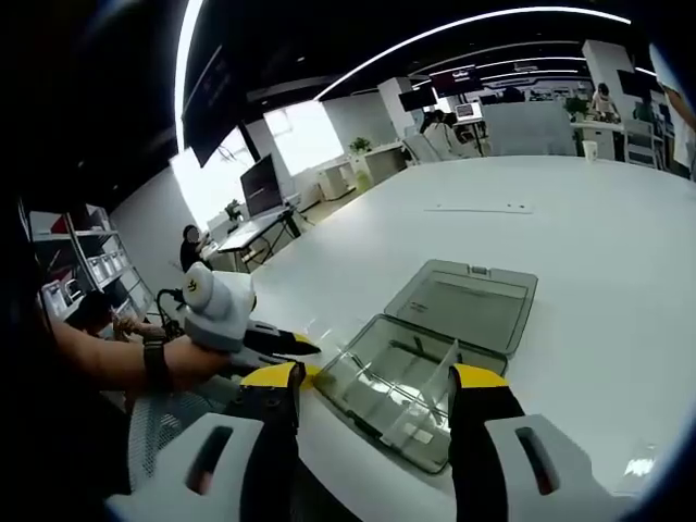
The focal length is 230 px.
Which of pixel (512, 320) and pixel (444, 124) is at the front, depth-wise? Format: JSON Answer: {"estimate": "pixel (512, 320)"}
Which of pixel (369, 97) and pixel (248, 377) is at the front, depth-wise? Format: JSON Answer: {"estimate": "pixel (248, 377)"}
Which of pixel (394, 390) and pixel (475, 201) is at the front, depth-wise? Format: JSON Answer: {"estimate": "pixel (394, 390)"}
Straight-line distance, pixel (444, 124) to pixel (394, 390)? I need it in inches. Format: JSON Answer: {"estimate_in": 89.1}
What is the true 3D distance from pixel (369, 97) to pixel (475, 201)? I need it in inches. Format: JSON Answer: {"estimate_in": 257.2}
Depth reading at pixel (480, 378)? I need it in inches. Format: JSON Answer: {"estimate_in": 3.2}
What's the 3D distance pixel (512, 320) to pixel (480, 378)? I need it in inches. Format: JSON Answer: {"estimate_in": 6.2}
